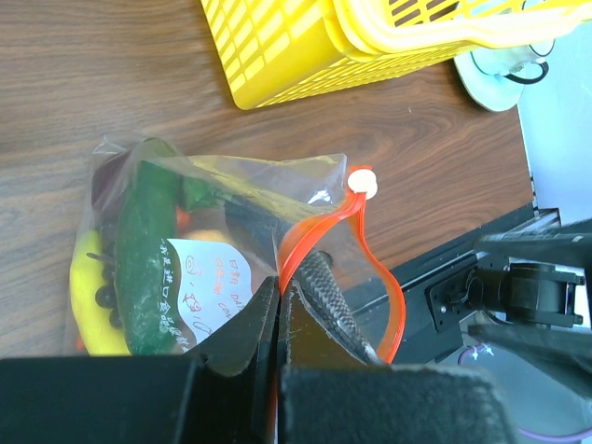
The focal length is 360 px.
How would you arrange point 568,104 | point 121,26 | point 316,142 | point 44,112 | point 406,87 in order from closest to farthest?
point 44,112 → point 121,26 → point 316,142 → point 406,87 → point 568,104

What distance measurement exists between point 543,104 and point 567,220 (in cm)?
22.8

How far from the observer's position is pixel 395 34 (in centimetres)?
18.0

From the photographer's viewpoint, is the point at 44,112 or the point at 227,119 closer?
the point at 44,112

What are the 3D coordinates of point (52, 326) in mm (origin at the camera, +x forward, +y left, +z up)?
(309, 208, -89)

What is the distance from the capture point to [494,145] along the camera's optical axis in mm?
617

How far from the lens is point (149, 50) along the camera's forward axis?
0.352 meters

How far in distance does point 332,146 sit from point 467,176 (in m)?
0.265

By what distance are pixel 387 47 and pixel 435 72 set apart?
1.401ft

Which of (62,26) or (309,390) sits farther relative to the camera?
(62,26)

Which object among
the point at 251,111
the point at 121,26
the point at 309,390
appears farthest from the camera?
the point at 251,111

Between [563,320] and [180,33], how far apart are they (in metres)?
0.539

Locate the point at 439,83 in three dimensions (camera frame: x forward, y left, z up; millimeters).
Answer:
(550, -219, 212)

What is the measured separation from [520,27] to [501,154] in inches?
17.72

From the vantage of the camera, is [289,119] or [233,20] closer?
[233,20]

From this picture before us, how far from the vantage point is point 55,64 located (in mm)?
315

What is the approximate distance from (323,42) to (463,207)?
1.451 feet

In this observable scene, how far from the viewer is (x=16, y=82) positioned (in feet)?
0.990

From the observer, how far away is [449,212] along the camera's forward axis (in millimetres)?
557

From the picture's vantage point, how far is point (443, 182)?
1.807 feet

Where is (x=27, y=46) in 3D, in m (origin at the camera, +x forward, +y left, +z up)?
(0.306, 0.224, 0.147)

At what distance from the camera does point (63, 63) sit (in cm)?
31.8

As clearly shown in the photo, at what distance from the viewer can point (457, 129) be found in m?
0.569
